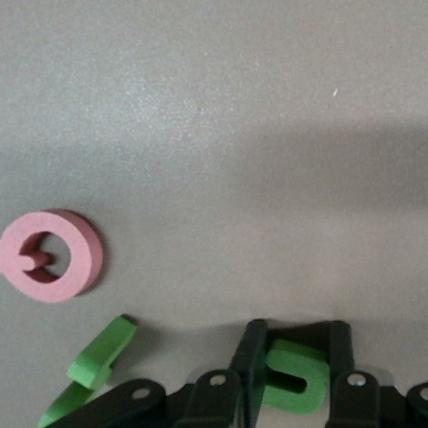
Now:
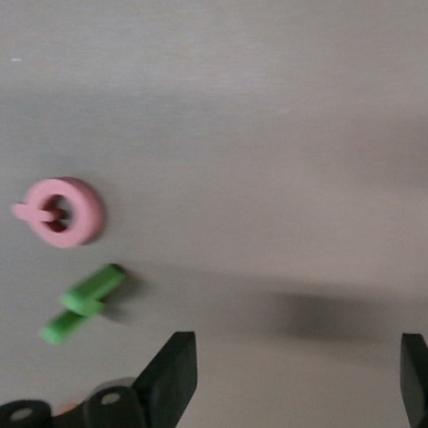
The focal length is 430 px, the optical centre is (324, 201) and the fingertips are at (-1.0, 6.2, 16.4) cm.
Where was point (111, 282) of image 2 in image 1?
[122, 340]
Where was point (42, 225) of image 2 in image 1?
[24, 275]
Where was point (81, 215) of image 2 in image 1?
[75, 255]
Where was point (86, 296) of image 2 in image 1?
[97, 363]
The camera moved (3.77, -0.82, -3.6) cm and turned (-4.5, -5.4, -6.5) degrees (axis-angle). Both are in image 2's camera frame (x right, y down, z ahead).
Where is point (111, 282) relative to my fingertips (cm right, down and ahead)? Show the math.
Match in image 1: (122, 340)
Lens distortion: small
Corrected for the turn = (122, 340) rotated by (4.5, 5.4, 6.5) degrees = (161, 279)
Parallax in x = 161 − 111 = 50 px
Pixels from centre = 161 − 324 = -163 px
Depth = (focal length × move right − pixels from centre × move ahead) / parallax = (430 × 3.77 − (-163) × (-3.6)) / 50 = (1621.1 − 586.8) / 50 = 1034.3 / 50 = 20.7 cm
Right of the camera = (x − centre x) × depth / focal length = (111 − 324) × 20.7 / 430 = -10.3 cm
Down from the camera = (y − centre y) × depth / focal length = (282 − 201) × 20.7 / 430 = 3.9 cm
From the fingertips = (right, down, depth) − fingertips = (-10.3, 3.9, 20.7) − (-1.0, 6.2, 16.4) = (-9.3, -2.3, 4.3) cm
Would the fingertips close on that exact spot? no
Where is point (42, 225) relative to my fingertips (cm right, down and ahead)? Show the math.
Match in image 1: (24, 275)
Lens distortion: small
Corrected for the turn = (24, 275) rotated by (4.5, 5.4, 6.5) degrees = (78, 208)
Parallax in x = 78 − 42 = 36 px
Pixels from centre = 78 − 324 = -246 px
Depth = (focal length × move right − pixels from centre × move ahead) / parallax = (430 × 3.77 − (-246) × (-3.6)) / 36 = (1621.1 − 885.6) / 36 = 735.5 / 36 = 20.4 cm
Right of the camera = (x − centre x) × depth / focal length = (42 − 324) × 20.4 / 430 = -13.4 cm
Down from the camera = (y − centre y) × depth / focal length = (225 − 201) × 20.4 / 430 = 1.1 cm
From the fingertips = (right, down, depth) − fingertips = (-13.4, 1.1, 20.4) − (-1.0, 6.2, 16.4) = (-12.4, -5.1, 4.0) cm
Would the fingertips close on that exact spot? no
